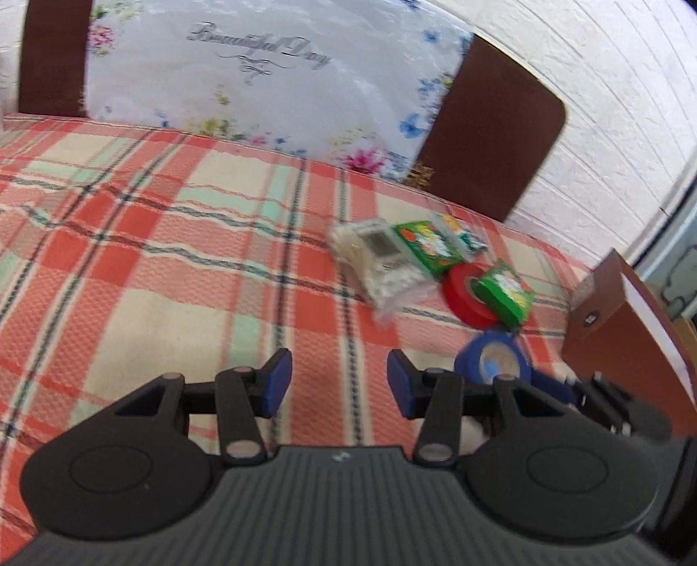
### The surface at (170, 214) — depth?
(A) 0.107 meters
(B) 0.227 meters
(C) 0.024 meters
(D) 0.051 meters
(B)

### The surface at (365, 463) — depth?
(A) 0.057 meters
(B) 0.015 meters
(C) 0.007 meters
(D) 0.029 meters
(A)

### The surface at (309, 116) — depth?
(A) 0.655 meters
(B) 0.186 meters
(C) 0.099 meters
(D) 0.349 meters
(D)

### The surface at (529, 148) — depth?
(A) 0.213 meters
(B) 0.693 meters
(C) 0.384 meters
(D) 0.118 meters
(C)

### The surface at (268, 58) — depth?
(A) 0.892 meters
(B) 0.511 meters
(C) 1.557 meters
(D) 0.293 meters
(D)

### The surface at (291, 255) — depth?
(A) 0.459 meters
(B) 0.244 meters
(B)

